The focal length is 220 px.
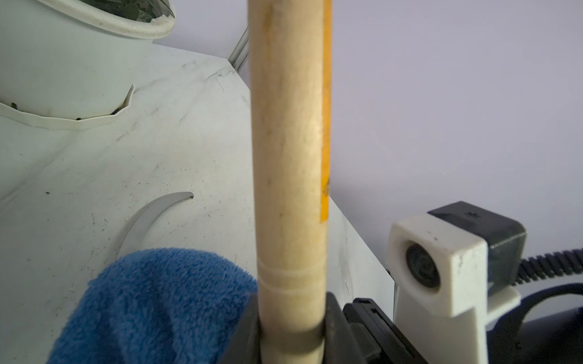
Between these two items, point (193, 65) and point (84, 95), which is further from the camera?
point (193, 65)

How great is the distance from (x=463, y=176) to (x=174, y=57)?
669 mm

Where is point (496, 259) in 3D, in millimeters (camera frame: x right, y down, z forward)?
(83, 30, 90)

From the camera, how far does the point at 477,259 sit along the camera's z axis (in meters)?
0.085

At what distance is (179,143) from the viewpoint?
34.7 centimetres

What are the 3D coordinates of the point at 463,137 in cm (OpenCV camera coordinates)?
(38.0, -9.1, 48.9)

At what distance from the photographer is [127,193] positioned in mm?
259

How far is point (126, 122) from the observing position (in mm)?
304

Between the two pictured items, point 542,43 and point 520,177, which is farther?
point 520,177

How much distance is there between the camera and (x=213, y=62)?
21.30 inches

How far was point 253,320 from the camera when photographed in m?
0.078

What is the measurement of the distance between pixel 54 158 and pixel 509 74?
71.3 cm

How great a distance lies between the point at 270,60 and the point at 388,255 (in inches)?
4.03

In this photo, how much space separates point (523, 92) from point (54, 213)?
2.386 ft

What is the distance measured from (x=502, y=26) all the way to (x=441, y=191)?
12.69 inches

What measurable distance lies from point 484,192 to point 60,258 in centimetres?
70.7

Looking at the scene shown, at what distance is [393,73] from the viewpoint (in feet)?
1.671

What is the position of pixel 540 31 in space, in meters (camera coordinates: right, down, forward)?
(0.449, -0.255, 0.394)

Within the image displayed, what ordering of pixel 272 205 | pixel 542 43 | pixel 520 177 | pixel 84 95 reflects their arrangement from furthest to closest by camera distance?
pixel 520 177, pixel 542 43, pixel 84 95, pixel 272 205

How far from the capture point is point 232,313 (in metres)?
0.094

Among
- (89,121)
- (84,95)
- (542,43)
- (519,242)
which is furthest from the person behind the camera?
(542,43)

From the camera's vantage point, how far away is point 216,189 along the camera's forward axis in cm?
34.9

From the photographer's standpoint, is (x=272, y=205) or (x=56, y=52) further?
(x=56, y=52)
